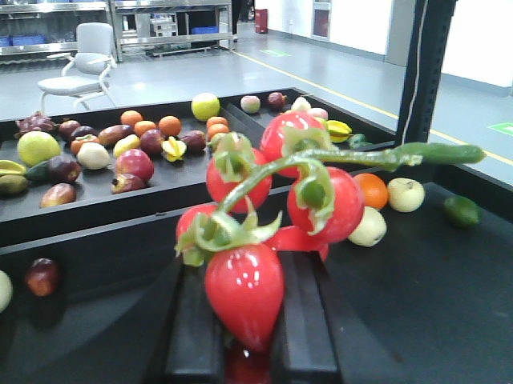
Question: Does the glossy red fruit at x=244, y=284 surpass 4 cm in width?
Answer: No.

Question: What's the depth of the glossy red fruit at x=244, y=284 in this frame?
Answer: 9.0 cm.

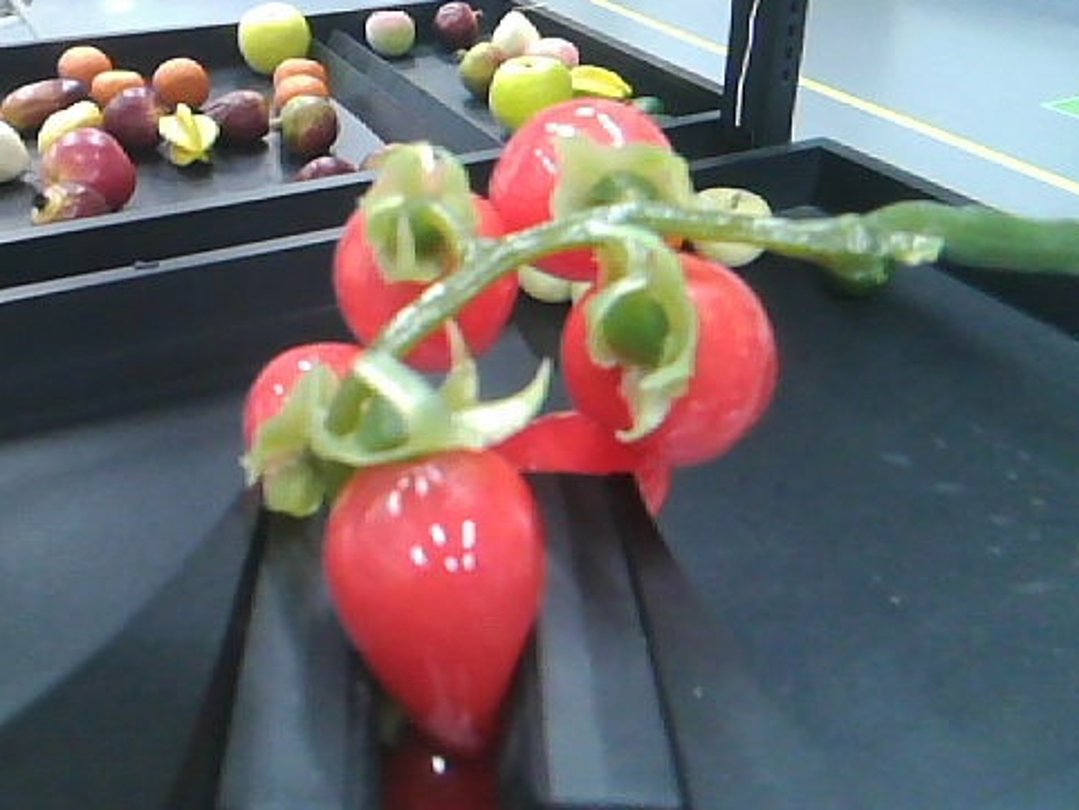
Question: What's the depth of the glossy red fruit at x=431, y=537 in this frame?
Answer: 8.9 cm.

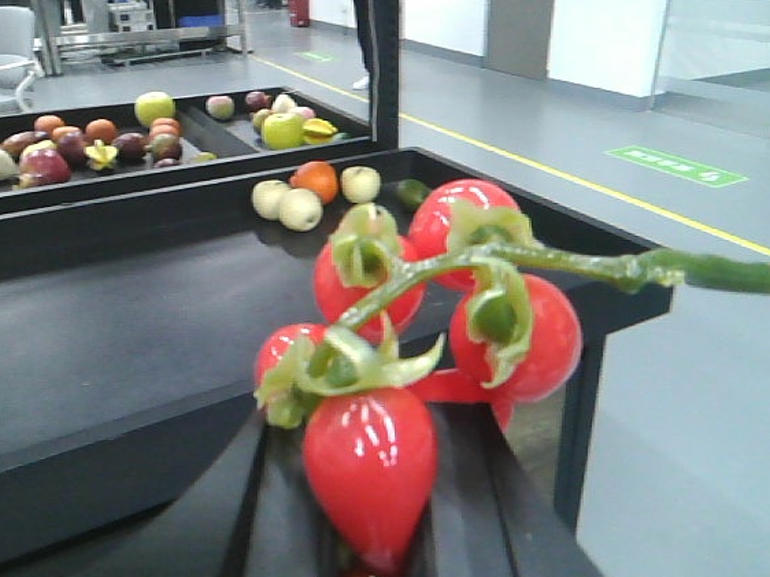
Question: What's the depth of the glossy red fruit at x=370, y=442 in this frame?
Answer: 8.7 cm.

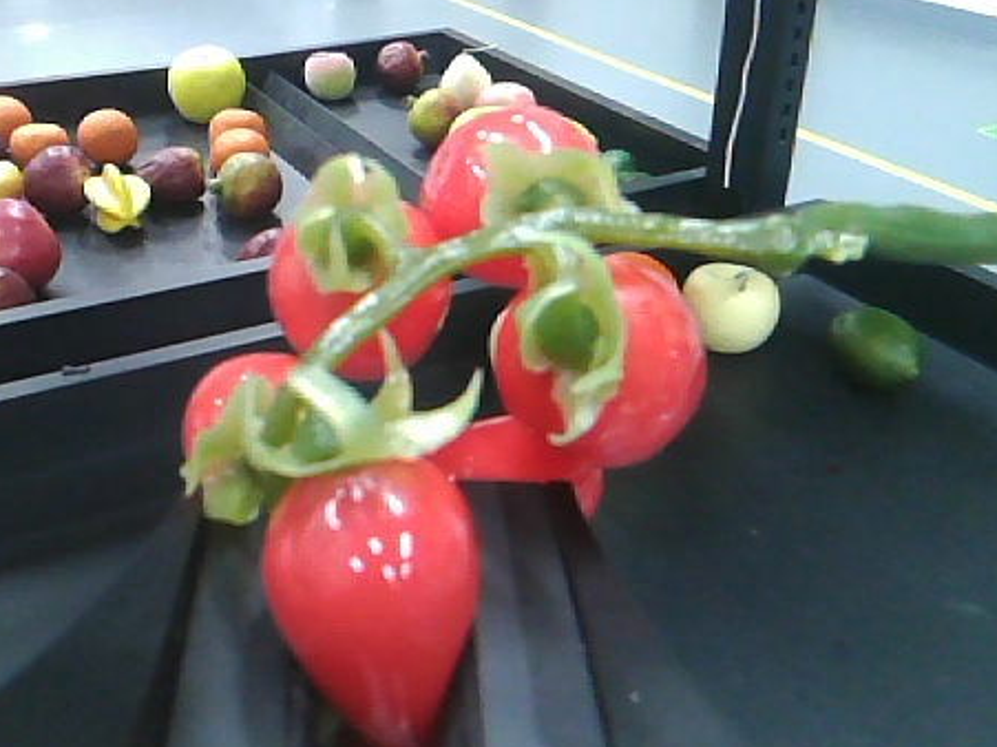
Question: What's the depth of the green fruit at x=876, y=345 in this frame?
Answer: 90.2 cm.

